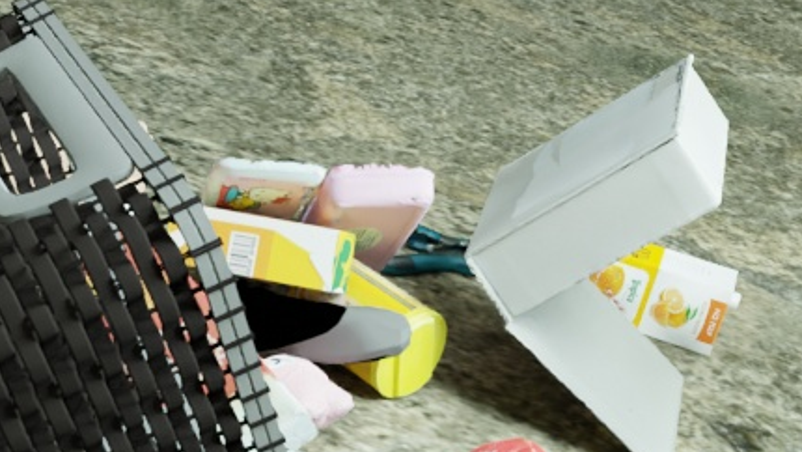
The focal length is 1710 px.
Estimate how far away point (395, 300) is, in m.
1.156
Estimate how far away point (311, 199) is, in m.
1.191
